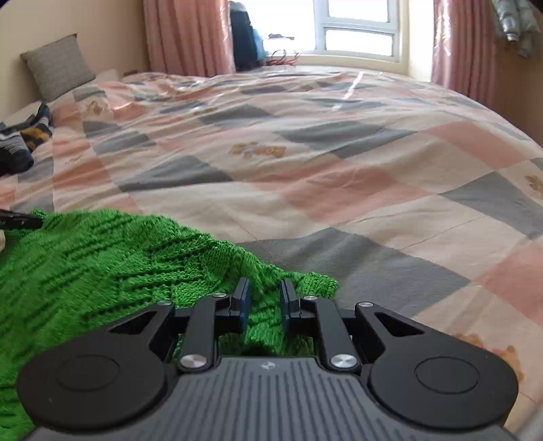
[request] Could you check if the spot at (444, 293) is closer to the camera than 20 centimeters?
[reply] yes
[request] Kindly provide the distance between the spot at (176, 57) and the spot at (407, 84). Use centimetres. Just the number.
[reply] 170.7
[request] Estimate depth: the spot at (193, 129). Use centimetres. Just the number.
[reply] 49.2
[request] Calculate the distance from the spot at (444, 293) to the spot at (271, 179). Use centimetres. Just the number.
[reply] 22.2
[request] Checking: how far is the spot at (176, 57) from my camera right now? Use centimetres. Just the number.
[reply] 157.0
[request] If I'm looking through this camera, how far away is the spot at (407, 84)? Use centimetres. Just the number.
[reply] 79.8
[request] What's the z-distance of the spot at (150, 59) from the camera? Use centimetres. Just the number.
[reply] 155.5
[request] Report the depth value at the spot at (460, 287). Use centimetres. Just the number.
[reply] 14.2
